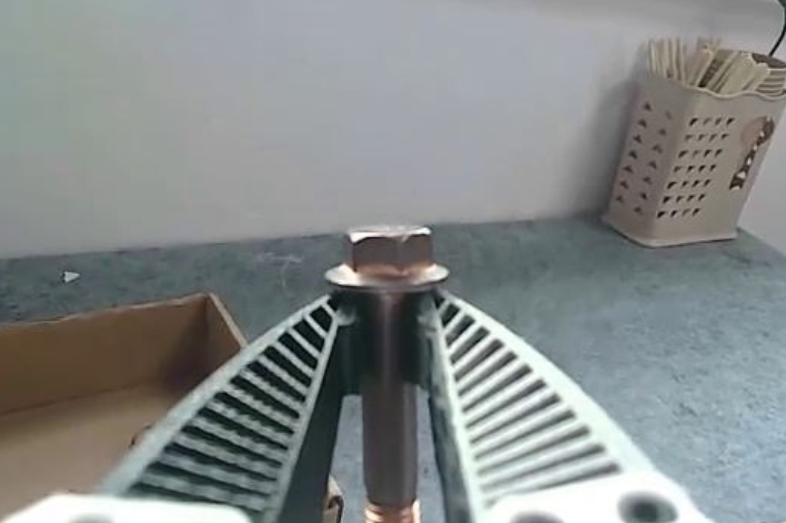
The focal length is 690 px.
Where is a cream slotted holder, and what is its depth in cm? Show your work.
Pixel: (698, 142)
Edge pixels: (672, 244), (713, 94)
Apparent span = sqrt((713 - 672)**2 + (244 - 94)**2) = 156 px
Actual span ~ 15.4 cm
Distance from the camera = focal length * actual span / apparent span = 690 * 15.4 / 156 = 68.1 cm
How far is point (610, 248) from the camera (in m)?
0.644
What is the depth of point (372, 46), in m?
0.504
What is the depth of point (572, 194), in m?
0.682
